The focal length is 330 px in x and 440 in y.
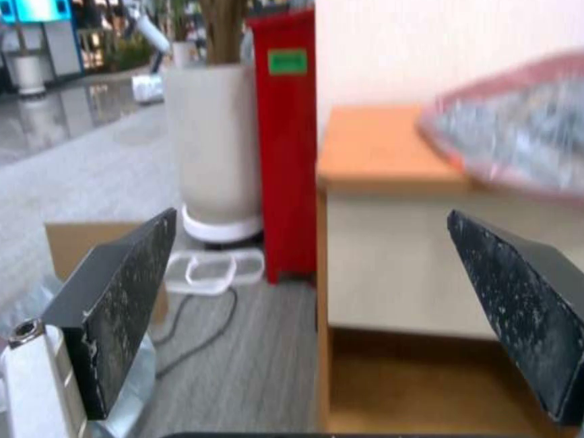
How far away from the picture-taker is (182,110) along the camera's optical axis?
0.97m

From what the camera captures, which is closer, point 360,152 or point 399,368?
point 360,152

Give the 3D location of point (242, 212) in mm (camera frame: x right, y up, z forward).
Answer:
(-165, 16, 1092)

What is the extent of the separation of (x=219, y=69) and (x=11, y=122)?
11.948 feet

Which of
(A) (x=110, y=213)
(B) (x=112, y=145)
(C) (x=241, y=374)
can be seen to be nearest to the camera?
(C) (x=241, y=374)

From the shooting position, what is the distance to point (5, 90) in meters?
4.35

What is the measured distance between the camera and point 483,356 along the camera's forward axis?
0.68m

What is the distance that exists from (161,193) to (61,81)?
481.6 cm

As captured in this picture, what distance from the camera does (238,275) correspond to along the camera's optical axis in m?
1.04

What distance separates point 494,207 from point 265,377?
22.07 inches

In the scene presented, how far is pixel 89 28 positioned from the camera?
543.9cm

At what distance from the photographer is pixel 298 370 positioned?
761 millimetres

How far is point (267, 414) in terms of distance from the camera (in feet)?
2.23

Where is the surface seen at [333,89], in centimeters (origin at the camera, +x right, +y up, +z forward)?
(8.5, 20.0, 67.7)

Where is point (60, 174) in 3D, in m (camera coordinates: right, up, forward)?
(-1.430, 0.204, 1.969)

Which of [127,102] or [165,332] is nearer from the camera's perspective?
[165,332]

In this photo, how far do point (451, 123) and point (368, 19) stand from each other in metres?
0.29

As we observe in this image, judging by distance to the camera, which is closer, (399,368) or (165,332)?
(399,368)

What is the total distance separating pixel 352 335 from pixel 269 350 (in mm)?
210

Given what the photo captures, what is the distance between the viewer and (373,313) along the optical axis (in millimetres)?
425

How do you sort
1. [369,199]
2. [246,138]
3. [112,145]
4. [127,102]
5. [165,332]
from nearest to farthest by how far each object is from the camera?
[369,199] → [165,332] → [246,138] → [112,145] → [127,102]

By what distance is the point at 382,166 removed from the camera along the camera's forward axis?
14.82 inches

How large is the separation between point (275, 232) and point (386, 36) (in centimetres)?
50.2
